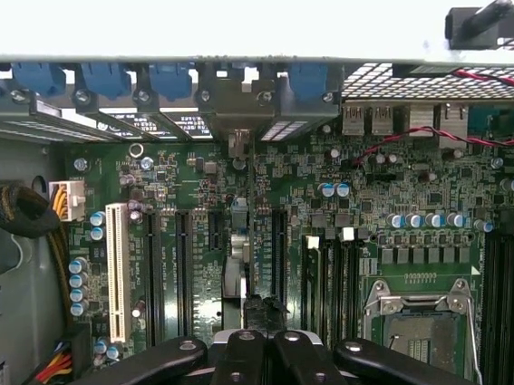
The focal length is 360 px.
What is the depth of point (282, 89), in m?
0.118
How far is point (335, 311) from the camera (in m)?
0.235
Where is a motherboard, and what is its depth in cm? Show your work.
Position in the image: (366, 245)
Opposite edges: (69, 236), (486, 252)
Size in the image = √((486 - 69)² + (252 - 236)²) = 417 px
Actual size ≈ 27.5 cm
Distance from the camera = focal length · actual size / size in the image = 360 · 27.5 / 417 = 23.7 cm
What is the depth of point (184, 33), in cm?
7.6
